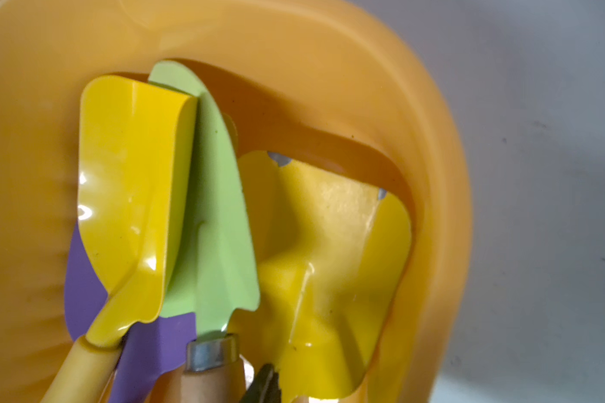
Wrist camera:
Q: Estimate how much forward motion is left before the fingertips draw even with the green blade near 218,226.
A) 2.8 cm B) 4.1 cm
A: A
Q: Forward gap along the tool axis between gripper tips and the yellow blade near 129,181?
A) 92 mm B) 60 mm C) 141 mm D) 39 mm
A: D
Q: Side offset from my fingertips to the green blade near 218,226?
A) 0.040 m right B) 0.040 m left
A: B
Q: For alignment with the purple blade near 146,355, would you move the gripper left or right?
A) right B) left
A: B
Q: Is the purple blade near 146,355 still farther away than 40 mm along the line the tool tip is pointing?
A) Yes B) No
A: B
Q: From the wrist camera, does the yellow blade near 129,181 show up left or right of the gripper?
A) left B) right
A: A
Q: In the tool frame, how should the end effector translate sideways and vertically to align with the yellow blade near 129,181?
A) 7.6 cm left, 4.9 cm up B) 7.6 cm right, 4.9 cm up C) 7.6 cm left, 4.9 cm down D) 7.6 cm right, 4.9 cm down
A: A
